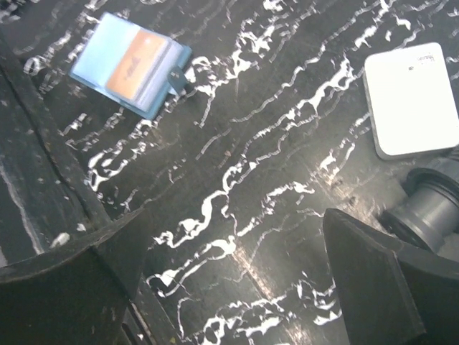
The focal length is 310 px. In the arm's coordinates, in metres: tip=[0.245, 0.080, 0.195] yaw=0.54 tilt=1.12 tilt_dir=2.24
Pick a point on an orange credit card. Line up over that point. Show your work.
Orange credit card: at (148, 44)
Where the gripper would land: (282, 233)
Error right in the picture ~ -0.155 m
Error up in the picture ~ 0.232 m
Picture right, in the arm's axes = (cos(yaw), sin(yaw)) = (cos(0.54), sin(0.54)) = (0.858, 0.514)
Picture up, in the arm's axes = (-sin(yaw), cos(yaw)) = (-0.514, 0.858)
Move = error right * picture right + error up * picture up = -0.155 * (0.858, 0.514) + 0.232 * (-0.514, 0.858) = (-0.252, 0.119) m
New position = tip + move = (0.245, 0.080) + (-0.252, 0.119) = (-0.007, 0.199) m
Distance to move = sqrt((-0.252)**2 + 0.119**2) = 0.279 m
Already lined up (within 0.02 m)? 0.279 >= 0.02, so no
